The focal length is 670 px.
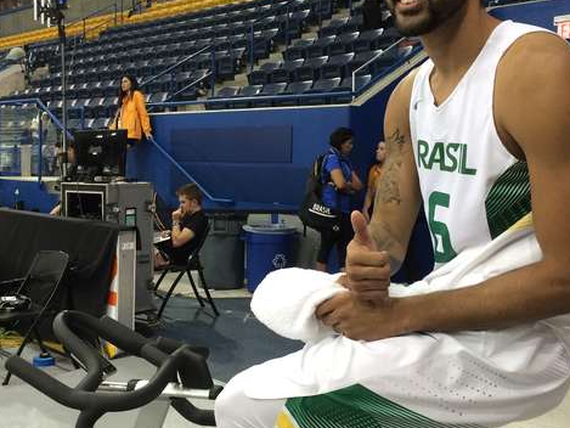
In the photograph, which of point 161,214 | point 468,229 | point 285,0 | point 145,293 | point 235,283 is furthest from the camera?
point 285,0

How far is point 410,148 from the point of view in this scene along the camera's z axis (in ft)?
4.81

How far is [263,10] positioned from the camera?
12.8 metres

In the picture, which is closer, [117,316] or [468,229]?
[468,229]

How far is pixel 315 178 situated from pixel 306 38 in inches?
219

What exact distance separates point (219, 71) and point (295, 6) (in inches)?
99.2

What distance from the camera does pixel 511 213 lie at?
1.10m

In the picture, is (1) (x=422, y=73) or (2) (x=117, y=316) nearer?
(1) (x=422, y=73)

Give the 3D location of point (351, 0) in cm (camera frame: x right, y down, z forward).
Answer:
(109, -351, 1102)

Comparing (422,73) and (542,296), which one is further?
(422,73)

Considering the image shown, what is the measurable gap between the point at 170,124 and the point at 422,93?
7415 mm

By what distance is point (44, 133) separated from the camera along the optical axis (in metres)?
9.01

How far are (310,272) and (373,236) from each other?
1.37ft

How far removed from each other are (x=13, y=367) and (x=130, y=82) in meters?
7.39

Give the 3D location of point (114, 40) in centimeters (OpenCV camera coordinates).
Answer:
(-413, -421, 1594)

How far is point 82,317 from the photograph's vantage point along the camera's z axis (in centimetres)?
118

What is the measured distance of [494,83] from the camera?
3.65 feet

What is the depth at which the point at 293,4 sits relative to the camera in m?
12.1

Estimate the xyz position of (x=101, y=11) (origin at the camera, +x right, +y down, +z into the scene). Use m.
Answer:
(-5.74, -6.34, 20.47)

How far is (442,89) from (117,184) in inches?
168

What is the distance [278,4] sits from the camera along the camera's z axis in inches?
498

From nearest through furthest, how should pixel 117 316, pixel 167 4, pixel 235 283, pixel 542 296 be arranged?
pixel 542 296, pixel 117 316, pixel 235 283, pixel 167 4

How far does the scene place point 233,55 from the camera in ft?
35.1
